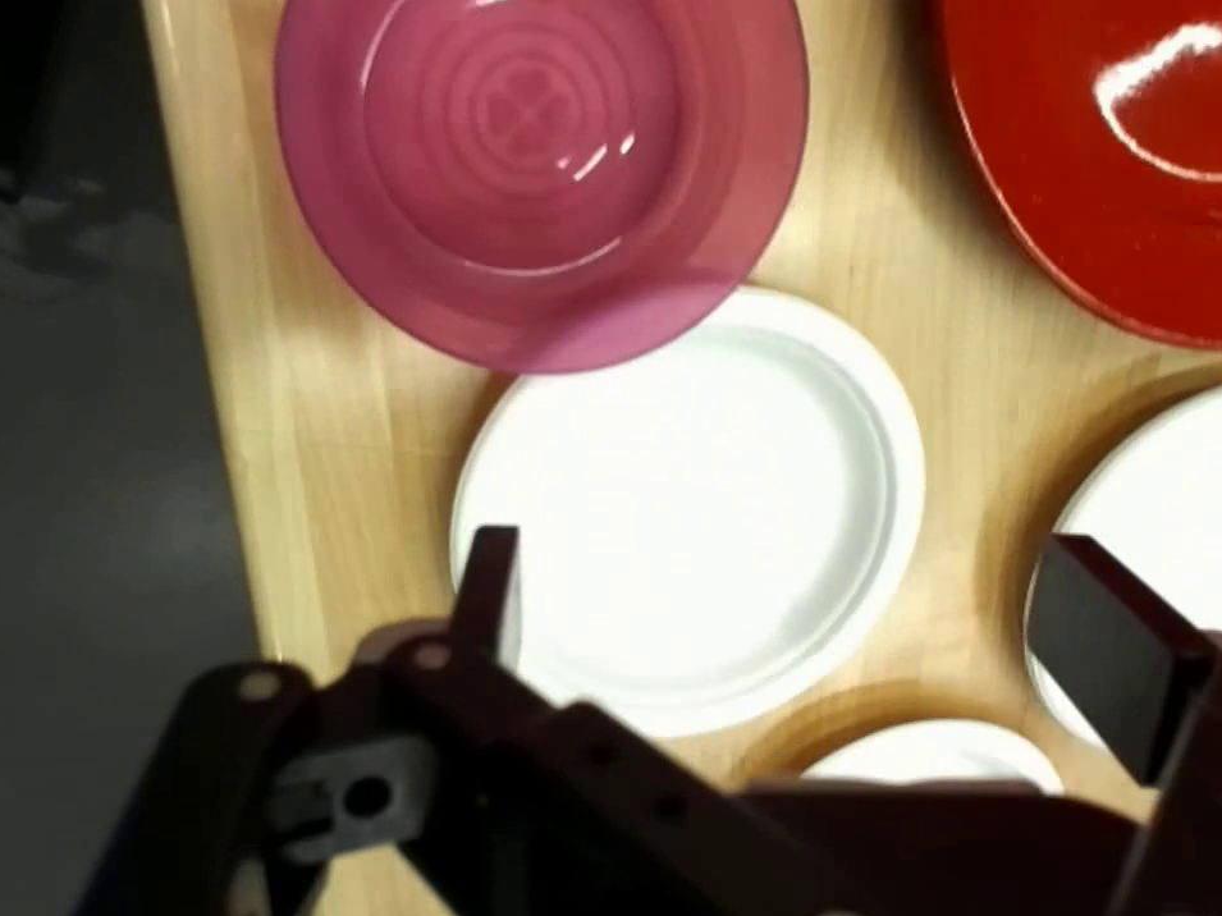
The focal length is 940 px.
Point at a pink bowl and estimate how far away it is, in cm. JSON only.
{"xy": [544, 181], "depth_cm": 25.2}
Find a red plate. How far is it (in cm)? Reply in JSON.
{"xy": [1199, 216], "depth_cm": 29.6}
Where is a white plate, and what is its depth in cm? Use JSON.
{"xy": [685, 512], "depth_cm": 29.9}
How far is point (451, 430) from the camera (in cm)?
27.1
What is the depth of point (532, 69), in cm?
24.2
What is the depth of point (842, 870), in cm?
7.6
